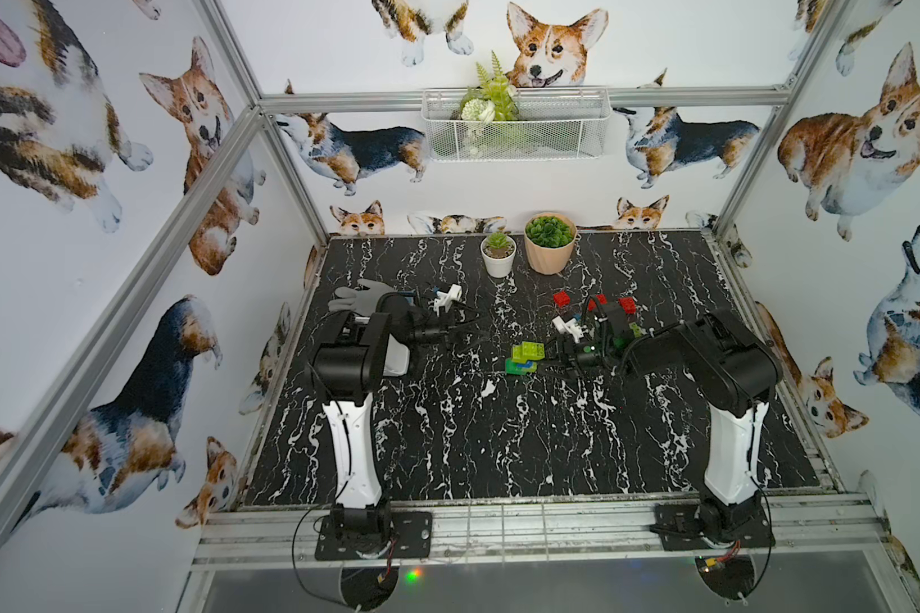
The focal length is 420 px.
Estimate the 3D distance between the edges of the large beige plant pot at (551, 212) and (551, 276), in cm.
17.1
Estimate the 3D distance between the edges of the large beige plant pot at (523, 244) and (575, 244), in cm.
13.1
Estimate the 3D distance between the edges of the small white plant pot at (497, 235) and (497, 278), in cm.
12.4
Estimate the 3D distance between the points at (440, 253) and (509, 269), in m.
0.213
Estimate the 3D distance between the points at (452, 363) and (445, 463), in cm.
21.9
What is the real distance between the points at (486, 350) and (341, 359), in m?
0.467
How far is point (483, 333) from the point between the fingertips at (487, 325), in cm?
4.9
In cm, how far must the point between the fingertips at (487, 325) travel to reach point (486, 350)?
11.5
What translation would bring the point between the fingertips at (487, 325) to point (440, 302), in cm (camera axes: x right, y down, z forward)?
-10.5, -5.0, 1.9
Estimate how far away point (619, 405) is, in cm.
90.9
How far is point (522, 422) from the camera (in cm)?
88.6
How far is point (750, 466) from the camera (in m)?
0.619
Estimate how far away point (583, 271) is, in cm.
116.0
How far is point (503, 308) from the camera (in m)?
1.077
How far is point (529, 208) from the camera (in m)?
1.242
